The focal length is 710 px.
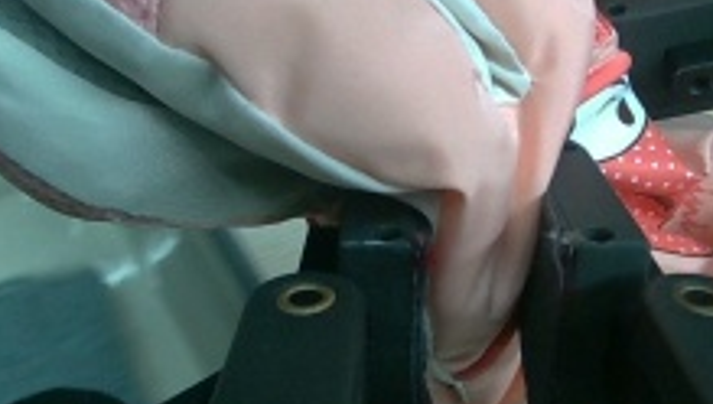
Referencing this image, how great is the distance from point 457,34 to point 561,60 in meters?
0.02

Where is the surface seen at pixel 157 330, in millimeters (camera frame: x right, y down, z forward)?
(-80, 52, 295)

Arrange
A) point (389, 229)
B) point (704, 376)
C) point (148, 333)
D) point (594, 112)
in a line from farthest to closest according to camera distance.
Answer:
point (148, 333)
point (594, 112)
point (389, 229)
point (704, 376)

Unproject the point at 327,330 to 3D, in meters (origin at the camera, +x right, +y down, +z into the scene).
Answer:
(-0.003, 0.012, 0.065)

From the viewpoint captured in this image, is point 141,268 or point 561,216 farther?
point 141,268

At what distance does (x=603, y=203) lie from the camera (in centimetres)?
7.7

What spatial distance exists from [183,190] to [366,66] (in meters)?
0.03

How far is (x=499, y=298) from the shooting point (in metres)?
0.09

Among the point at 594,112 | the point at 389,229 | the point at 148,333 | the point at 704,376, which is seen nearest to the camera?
the point at 704,376

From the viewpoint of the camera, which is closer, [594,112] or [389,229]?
[389,229]

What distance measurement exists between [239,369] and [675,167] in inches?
2.80

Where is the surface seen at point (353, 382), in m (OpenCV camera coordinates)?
(0.000, 0.015, 0.058)

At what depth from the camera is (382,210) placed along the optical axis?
0.259ft

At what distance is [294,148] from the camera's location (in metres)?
0.07

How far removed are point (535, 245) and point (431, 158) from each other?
0.068 ft

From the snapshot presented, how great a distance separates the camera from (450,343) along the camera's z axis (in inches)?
3.65

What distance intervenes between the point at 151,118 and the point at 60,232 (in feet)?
0.82

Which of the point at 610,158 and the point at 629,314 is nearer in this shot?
the point at 629,314

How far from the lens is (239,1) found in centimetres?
6.4

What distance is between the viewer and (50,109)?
0.07 metres

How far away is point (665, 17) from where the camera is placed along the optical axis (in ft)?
0.31

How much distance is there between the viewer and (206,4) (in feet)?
0.21
